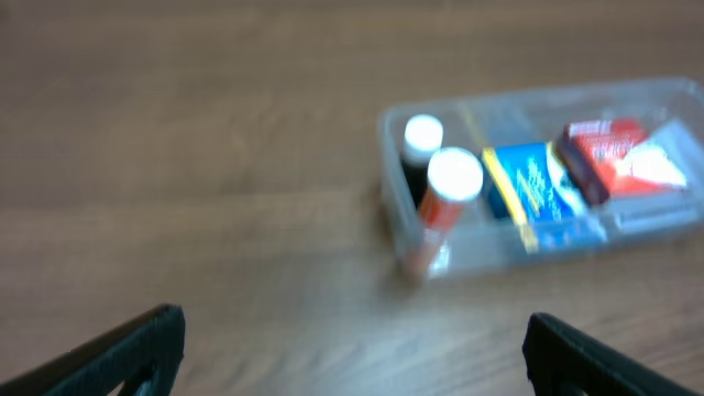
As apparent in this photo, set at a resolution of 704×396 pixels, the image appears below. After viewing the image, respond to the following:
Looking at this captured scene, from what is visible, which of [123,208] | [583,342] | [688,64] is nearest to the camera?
[583,342]

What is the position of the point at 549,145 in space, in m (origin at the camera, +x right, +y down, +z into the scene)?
(0.206, -0.056, 0.373)

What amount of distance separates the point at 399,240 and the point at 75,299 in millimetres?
289

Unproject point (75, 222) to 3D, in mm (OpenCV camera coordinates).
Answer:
(-272, 23, 346)

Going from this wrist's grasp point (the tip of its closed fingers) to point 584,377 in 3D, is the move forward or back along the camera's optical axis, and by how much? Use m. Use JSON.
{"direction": "back", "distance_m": 0.024}

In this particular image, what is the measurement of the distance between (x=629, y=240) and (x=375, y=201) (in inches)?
9.82

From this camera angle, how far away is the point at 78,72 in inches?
18.63

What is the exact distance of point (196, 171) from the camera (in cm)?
38.7

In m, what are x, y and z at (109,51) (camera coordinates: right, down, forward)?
(-0.347, -0.210, 0.502)

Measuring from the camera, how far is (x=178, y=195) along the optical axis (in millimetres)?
368

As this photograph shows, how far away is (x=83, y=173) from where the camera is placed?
380 mm

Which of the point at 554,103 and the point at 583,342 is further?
the point at 554,103

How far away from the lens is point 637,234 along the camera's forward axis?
335 millimetres

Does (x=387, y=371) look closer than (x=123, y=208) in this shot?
Yes

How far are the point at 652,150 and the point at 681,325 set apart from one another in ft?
0.514

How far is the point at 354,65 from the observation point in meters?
0.500

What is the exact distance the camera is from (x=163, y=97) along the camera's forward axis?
1.480 feet

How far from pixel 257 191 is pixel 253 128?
0.310ft

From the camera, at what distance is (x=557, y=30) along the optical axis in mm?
572

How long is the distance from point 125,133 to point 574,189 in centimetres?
48.8

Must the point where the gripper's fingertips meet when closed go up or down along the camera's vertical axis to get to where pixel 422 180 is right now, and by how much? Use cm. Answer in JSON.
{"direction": "up", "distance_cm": 4.8}

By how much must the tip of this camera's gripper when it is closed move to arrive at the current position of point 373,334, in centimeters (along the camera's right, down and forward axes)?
(1.7, 8.0, 20.2)

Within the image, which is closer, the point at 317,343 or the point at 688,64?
the point at 317,343

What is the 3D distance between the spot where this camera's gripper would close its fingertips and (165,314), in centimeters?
4.6

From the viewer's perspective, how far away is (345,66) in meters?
0.499

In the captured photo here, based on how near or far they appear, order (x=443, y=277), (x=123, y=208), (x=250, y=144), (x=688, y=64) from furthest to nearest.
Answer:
(x=688, y=64) > (x=250, y=144) > (x=123, y=208) > (x=443, y=277)

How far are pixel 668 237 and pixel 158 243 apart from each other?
0.503m
